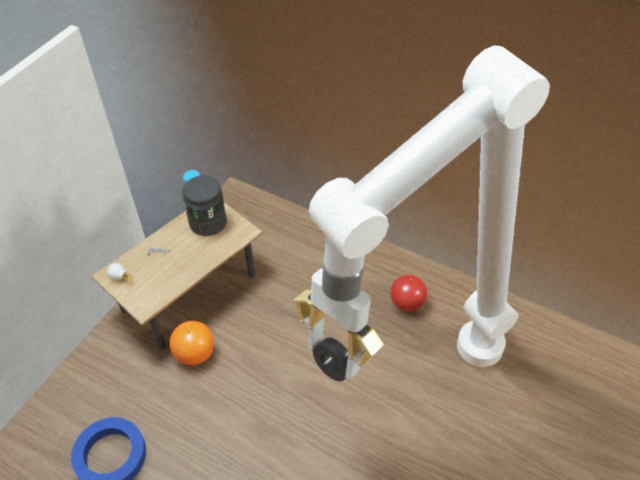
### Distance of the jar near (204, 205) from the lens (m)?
It's roughly 1.22 meters from the lens.

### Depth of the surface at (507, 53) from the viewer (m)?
0.74 meters, roughly.

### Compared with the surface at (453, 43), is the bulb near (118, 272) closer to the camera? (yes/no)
Yes

